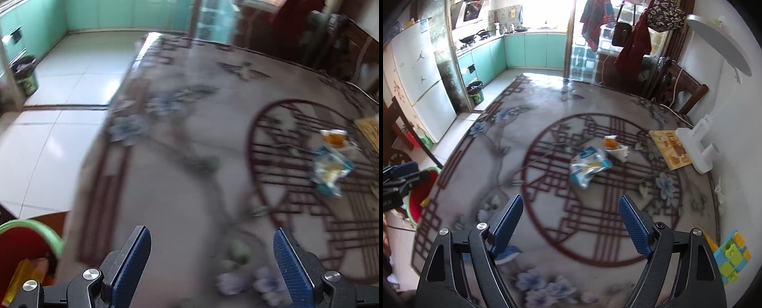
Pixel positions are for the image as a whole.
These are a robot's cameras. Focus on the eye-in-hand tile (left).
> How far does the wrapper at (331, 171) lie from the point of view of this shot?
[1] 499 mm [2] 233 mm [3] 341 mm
3
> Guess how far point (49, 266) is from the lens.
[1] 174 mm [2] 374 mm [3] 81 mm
2
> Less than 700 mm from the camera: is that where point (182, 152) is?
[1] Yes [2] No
1
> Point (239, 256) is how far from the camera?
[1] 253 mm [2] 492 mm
1
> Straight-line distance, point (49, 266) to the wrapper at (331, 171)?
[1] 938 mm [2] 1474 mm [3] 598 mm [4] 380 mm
3
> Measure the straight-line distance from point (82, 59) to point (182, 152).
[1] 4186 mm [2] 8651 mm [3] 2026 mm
3
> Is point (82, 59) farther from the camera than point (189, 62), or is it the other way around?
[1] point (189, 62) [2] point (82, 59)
2
